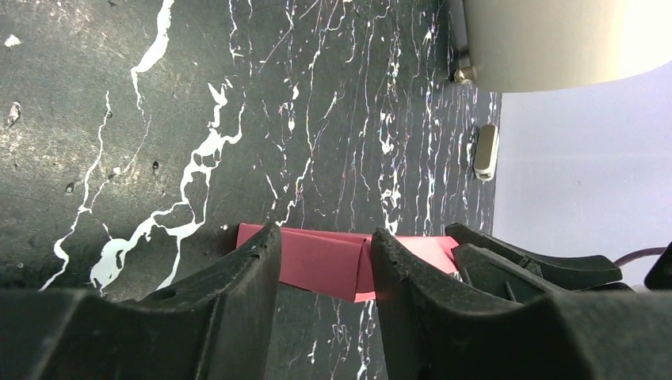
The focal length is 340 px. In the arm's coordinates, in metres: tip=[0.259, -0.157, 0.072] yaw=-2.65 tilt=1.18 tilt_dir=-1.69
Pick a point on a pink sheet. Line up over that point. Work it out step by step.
Pink sheet: at (325, 268)
Spot straight below the gripper: (317, 233)
Gap right in the image ≈ 0.000 m
Gap up in the image ≈ -0.015 m
Image right, in the arm's axes = (cos(yaw), sin(yaw)) = (cos(-2.65), sin(-2.65)) = (-0.882, -0.472)
Image up, in the arm's axes = (-sin(yaw), cos(yaw)) = (0.472, -0.882)
Move = gap right × image right + gap up × image up = 0.000 × (-0.882, -0.472) + (-0.015) × (0.472, -0.882) = (-0.007, 0.013) m
Target = tip + move = (0.259, -0.157) + (-0.007, 0.013) = (0.252, -0.144) m
Distance to move = √((-0.007)² + 0.013²) = 0.015 m
Lined up before the move (within 0.02 m)? 0.015 < 0.02, so yes
